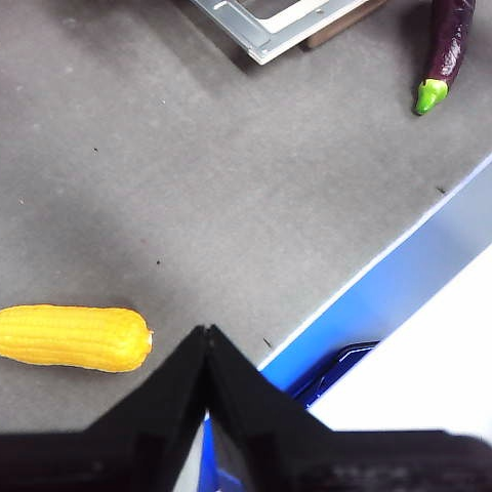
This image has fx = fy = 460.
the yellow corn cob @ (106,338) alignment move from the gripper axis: Left 2.9 in, then down 4.3 in.
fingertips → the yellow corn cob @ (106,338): 9.0 in.
